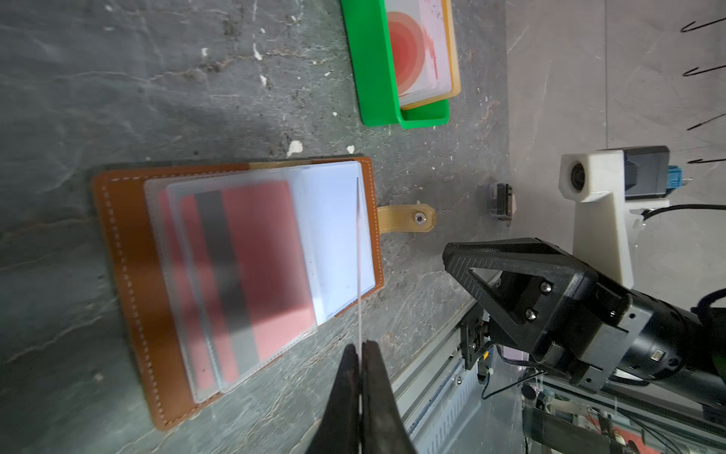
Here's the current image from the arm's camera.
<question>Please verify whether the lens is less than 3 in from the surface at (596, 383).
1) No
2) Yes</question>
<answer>1) No</answer>
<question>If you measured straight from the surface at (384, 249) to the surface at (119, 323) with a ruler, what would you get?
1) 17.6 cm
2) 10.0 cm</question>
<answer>1) 17.6 cm</answer>
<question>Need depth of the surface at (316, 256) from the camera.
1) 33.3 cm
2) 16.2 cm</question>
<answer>2) 16.2 cm</answer>
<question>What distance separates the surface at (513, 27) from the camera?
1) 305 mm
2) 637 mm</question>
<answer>2) 637 mm</answer>
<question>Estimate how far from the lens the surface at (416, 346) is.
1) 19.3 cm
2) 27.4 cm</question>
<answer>2) 27.4 cm</answer>
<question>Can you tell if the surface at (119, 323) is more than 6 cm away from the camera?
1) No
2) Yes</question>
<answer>2) Yes</answer>
